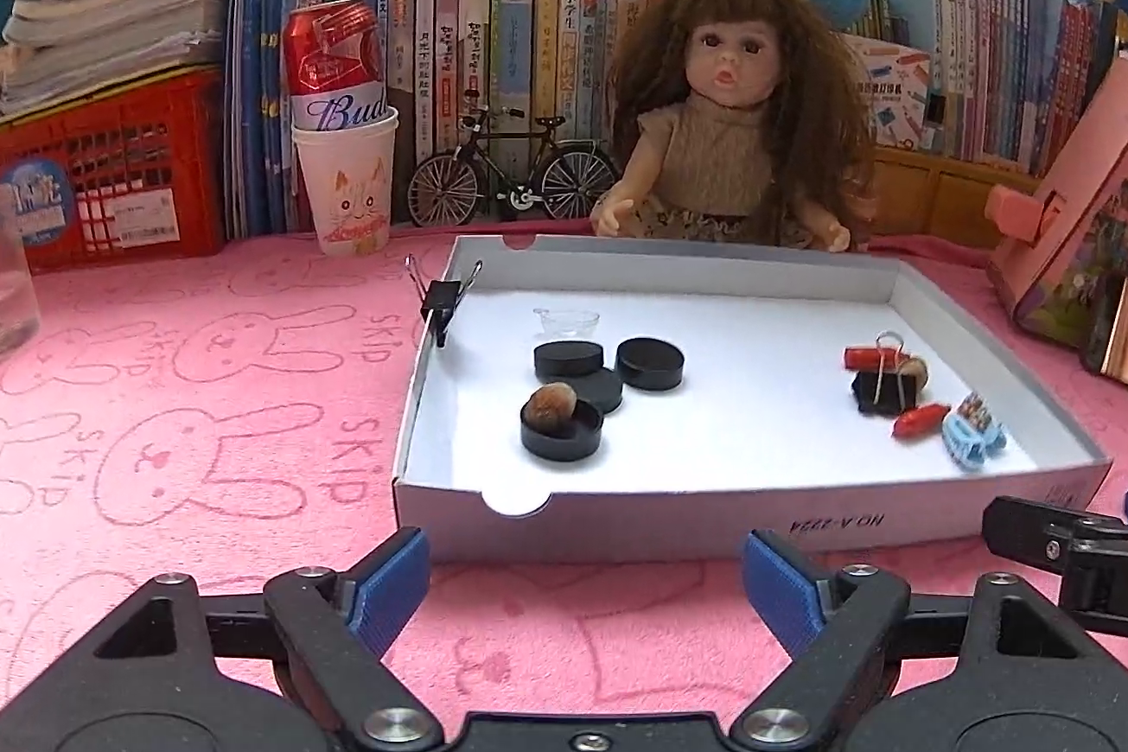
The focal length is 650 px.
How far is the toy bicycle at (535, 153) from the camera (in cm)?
53.7
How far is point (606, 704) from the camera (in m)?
0.170
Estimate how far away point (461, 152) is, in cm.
48.7
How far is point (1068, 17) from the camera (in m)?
0.492
